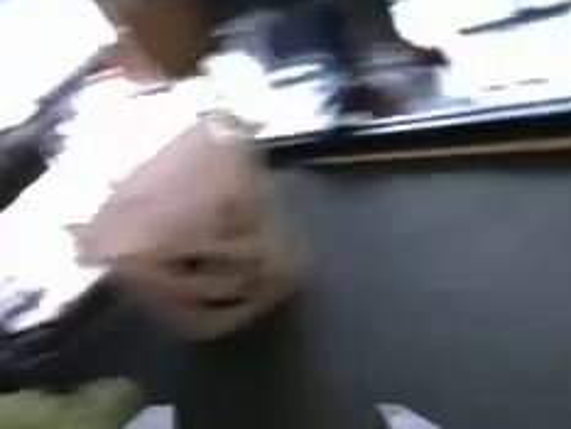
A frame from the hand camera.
**What depth would a depth sensor at the camera report for point (528, 18) (inches)?**
Approx. 130.1 inches.

**Give me the range from the camera to point (508, 322). [inches]**
Approx. 15.2 inches.

**How far does point (437, 371) lie from the point of view of this shot (inches)?**
Approx. 15.2 inches.

